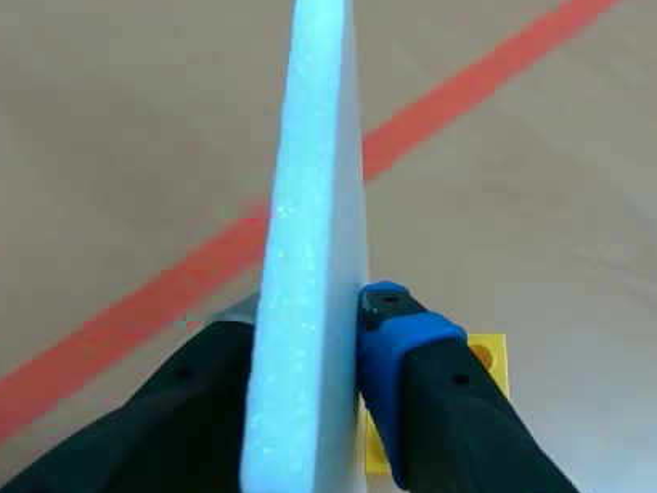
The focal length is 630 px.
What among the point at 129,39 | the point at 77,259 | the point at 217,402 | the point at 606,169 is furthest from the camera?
the point at 129,39

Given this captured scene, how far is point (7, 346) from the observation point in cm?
23.5

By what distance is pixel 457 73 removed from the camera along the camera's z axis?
12.75 inches

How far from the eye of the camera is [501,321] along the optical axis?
9.57 inches

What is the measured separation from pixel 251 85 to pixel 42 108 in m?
0.093

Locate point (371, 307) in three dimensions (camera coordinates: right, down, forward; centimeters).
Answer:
(0.8, 1.1, 11.5)

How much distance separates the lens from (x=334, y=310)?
0.276 feet

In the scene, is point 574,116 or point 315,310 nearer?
point 315,310

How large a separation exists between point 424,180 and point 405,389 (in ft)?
0.632

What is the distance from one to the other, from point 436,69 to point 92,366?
8.45 inches

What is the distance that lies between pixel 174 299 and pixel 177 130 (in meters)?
0.087

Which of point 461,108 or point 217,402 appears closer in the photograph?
point 217,402

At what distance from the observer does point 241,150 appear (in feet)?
0.955

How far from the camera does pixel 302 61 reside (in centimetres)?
9.2

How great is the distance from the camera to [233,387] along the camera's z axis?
100 mm

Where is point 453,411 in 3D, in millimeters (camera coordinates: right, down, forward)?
(16, 22, 80)

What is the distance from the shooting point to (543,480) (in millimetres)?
66
